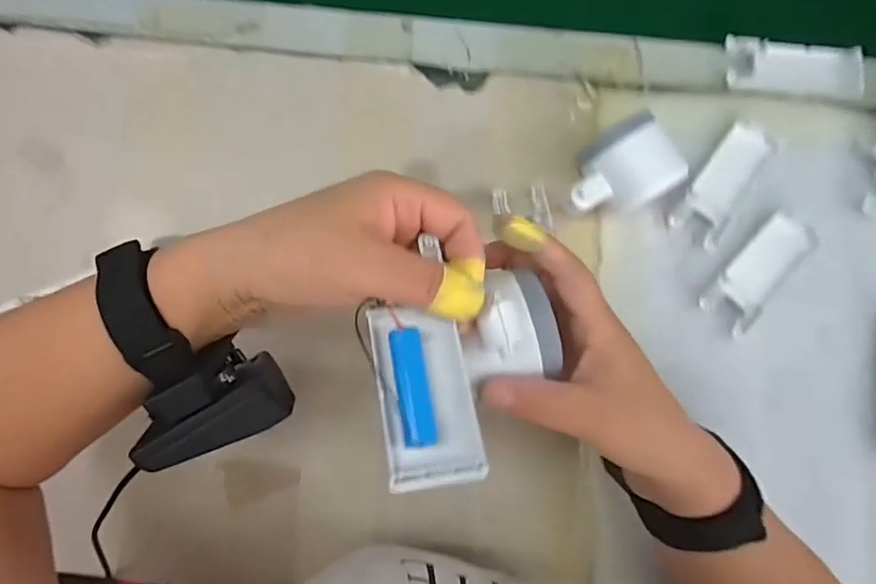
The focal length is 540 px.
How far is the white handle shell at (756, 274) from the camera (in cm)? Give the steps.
Opposite edges: (809, 229), (731, 330)
Actual size: about 9.7 cm
Size in the image = sqrt((809 - 731)^2 + (330 - 229)^2) = 128 px
Distance = focal length * actual size / size in the image = 540 * 9.7 / 128 = 40.9 cm
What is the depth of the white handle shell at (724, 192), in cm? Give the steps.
Opposite edges: (760, 130), (692, 241)
Actual size: about 10.2 cm
Size in the image = sqrt((760 - 692)^2 + (241 - 130)^2) = 130 px
Distance = focal length * actual size / size in the image = 540 * 10.2 / 130 = 42.4 cm
